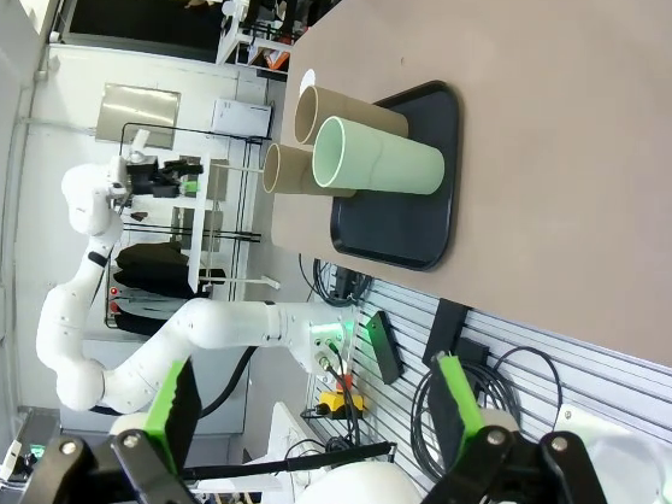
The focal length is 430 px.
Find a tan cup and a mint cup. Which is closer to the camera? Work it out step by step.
Tan cup: at (318, 103), depth ≈ 55.6 cm
Mint cup: at (358, 157), depth ≈ 48.2 cm
Compare the depths: 48.2 < 55.6
Closer: mint cup
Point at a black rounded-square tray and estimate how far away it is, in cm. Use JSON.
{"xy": [399, 229], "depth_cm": 63.3}
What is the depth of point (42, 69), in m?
3.748
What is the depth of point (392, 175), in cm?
51.3
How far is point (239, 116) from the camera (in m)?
4.284
